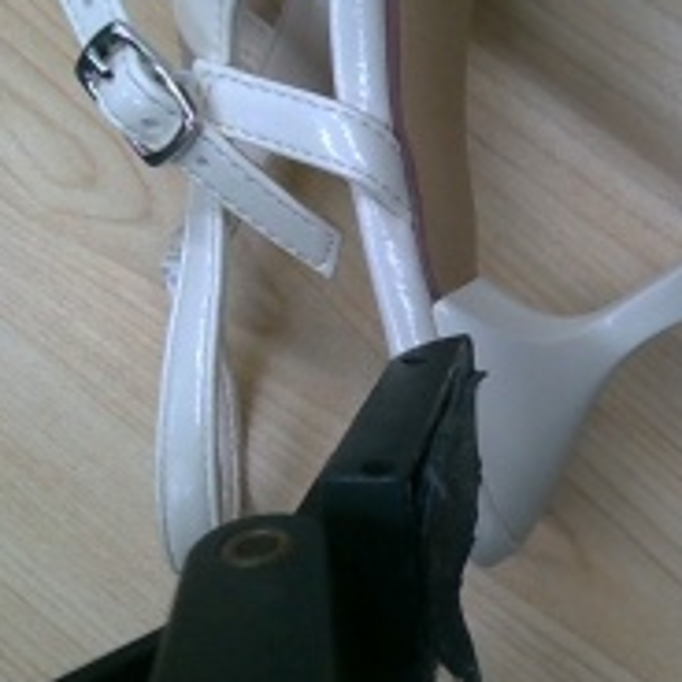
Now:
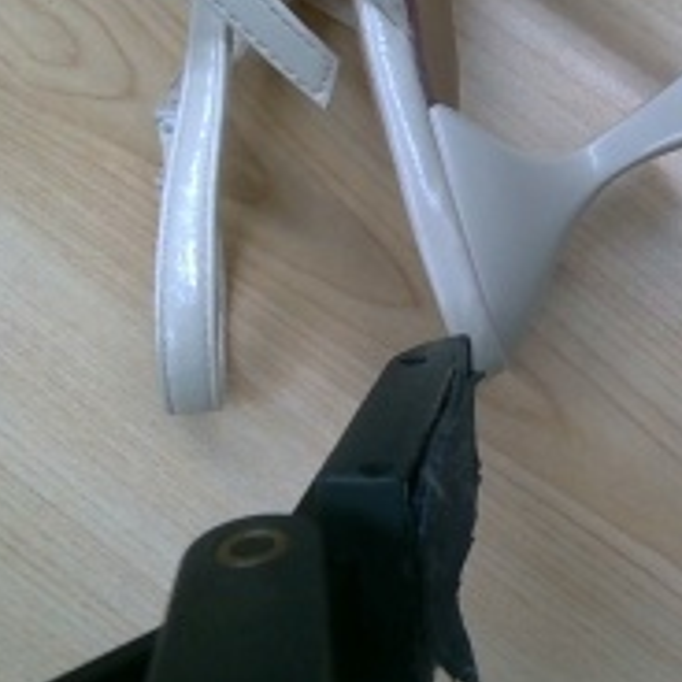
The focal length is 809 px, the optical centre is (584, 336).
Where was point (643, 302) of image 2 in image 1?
[676, 441]
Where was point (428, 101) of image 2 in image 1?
[431, 295]
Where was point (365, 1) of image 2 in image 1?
[362, 196]
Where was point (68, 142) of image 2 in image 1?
[85, 269]
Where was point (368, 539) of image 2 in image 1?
on the gripper
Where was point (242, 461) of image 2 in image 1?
hidden
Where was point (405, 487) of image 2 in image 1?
on the gripper
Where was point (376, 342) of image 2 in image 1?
hidden
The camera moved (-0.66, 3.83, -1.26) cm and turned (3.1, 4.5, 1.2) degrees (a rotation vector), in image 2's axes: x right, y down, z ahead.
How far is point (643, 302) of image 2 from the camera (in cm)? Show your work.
Same point in image 1: (676, 441)
Lens distortion: small
Without the rotation = (676, 441) rotated by (-3.1, -4.5, -1.2) degrees = (615, 484)
Parallax in y = 484 - 302 = 182 px
Pixels from centre = 484 - 336 = 148 px
Depth = (focal length · move down - pixels from centre · move ahead) / parallax = (809 · 3.83 - 148 · (-1.26)) / 182 = (3098.47 - (-186.48)) / 182 = 3284.95 / 182 = 18.0 cm
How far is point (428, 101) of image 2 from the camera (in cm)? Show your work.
Same point in image 1: (431, 295)
Lens distortion: small
Without the rotation = (431, 295) rotated by (-3.1, -4.5, -1.2) degrees = (364, 342)
Parallax in y = 342 - 101 = 241 px
Pixels from centre = 342 - 336 = 6 px
Depth = (focal length · move down - pixels from centre · move ahead) / parallax = (809 · 3.83 - 6 · (-1.26)) / 241 = (3098.47 - (-7.56)) / 241 = 3106.03 / 241 = 12.9 cm
